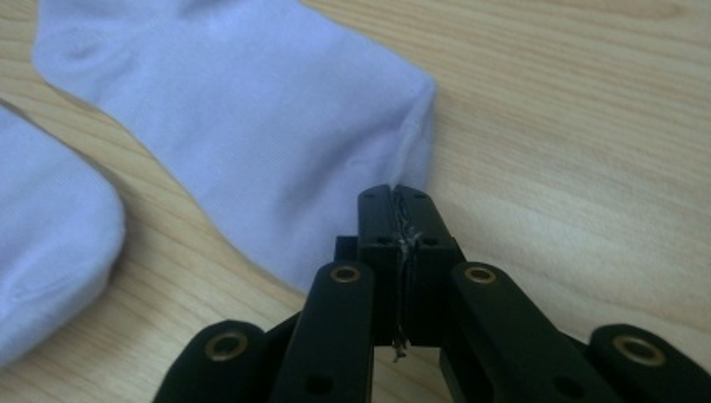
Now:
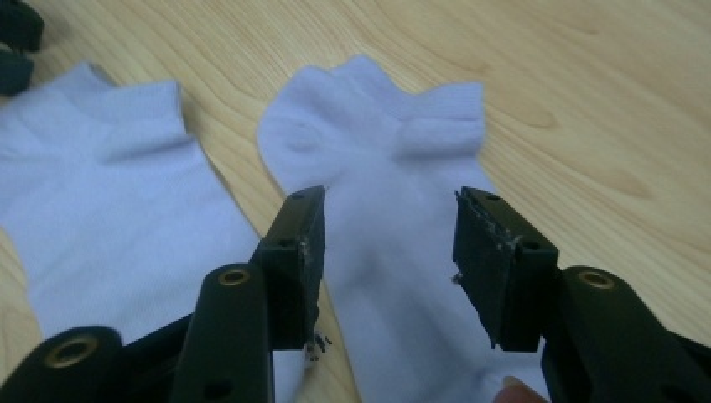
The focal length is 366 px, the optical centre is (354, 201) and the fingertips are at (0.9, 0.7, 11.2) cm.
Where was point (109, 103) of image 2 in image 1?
out of view
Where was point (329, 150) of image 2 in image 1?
[113, 41]
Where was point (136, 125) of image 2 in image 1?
out of view
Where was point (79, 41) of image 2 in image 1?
out of view
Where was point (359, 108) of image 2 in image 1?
out of view
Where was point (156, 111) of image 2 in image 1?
out of view
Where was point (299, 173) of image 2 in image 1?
[90, 76]
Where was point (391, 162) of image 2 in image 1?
[180, 20]
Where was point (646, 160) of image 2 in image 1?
out of view
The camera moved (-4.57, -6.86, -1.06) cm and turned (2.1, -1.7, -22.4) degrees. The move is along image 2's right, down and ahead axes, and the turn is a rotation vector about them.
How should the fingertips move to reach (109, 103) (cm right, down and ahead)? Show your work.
In image 1: out of view, so can't triangulate
Estimated depth ≈ 15.9 cm
Right of the camera ≈ -10.8 cm
Down from the camera ≈ -4.3 cm
Offset = (right, down, depth) - fingertips = (-10.8, -4.3, 15.9) - (0.9, 0.7, 11.2) = (-11.7, -5.0, 4.7) cm
Is that point where the fingertips would close? no
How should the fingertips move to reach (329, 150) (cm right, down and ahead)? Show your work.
In image 1: (113, 41)
Lens distortion: small
Without the rotation = (113, 41) rotated by (-2.1, 1.7, 22.4) degrees = (206, -16)
Shift in y = -16 - 150 = -166 px
Pixels from centre = -16 - 201 = -217 px
Depth = (focal length * move down - pixels from centre * move ahead) / shift = (366 * (-6.86) - (-217) * (-1.06)) / (-166) = (-2510.76 - 230.02) / (-166) = -2740.78 / (-166) = 16.5 cm
Right of the camera = (x - centre x) * depth / focal length = (329 - 354) * 16.5 / 366 = -1.1 cm
Down from the camera = (y - centre y) * depth / focal length = (150 - 201) * 16.5 / 366 = -2.3 cm
Offset = (right, down, depth) - fingertips = (-1.1, -2.3, 16.5) - (0.9, 0.7, 11.2) = (-2.0, -3.0, 5.3) cm
Is that point where the fingertips would close? no
